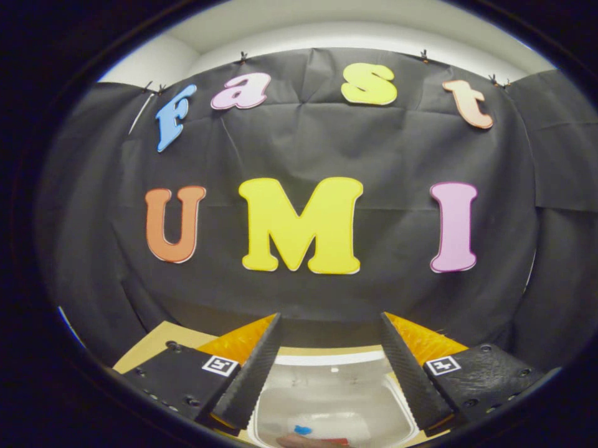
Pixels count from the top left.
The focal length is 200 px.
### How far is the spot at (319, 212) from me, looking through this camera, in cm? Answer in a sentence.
The distance from the camera to the spot at (319, 212) is 53.3 cm.

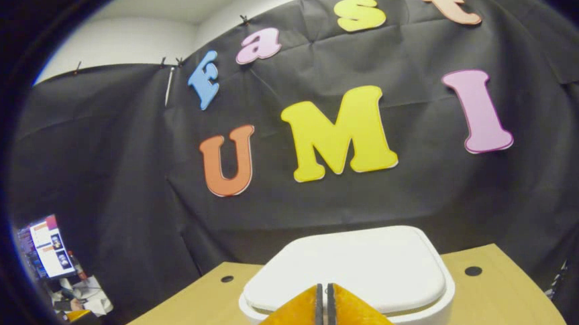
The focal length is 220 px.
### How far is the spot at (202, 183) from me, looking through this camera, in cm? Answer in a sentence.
The distance from the camera to the spot at (202, 183) is 94.7 cm.

